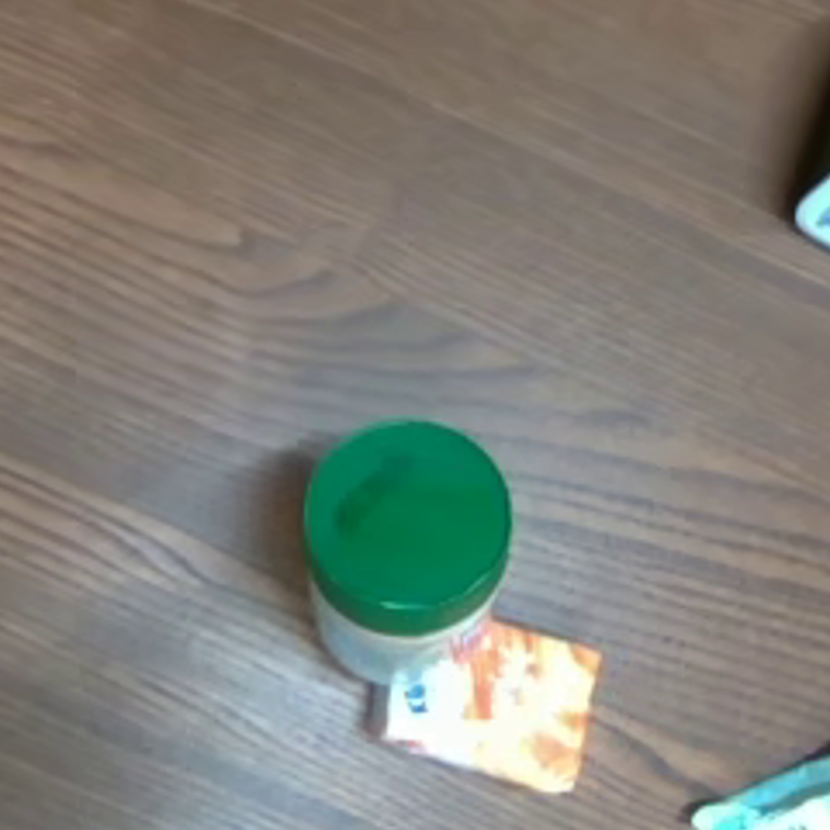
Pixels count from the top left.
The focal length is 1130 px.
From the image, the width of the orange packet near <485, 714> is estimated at 68 millimetres.
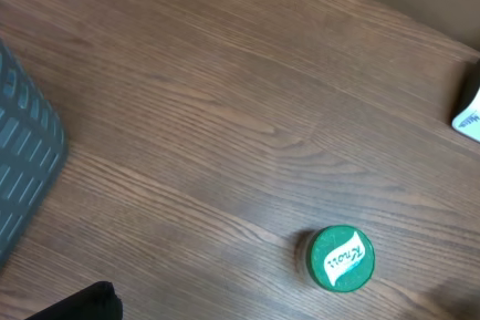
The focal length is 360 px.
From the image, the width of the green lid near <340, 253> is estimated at 67 millimetres.
